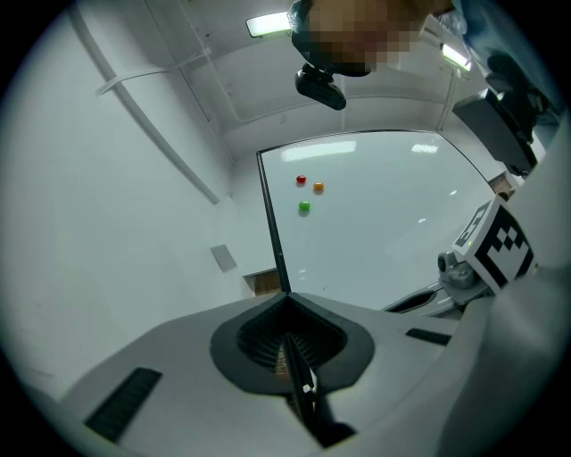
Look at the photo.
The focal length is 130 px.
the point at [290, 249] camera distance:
29.8 cm
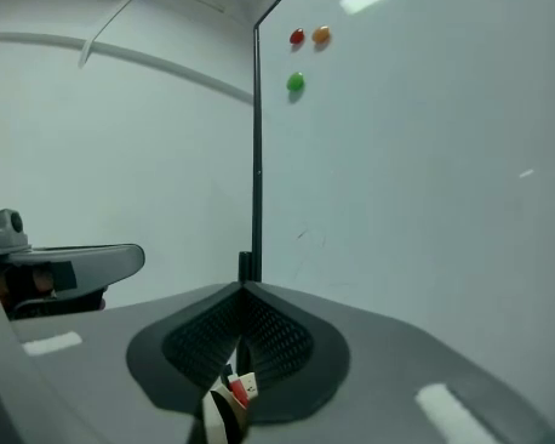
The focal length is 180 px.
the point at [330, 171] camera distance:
17.5 cm
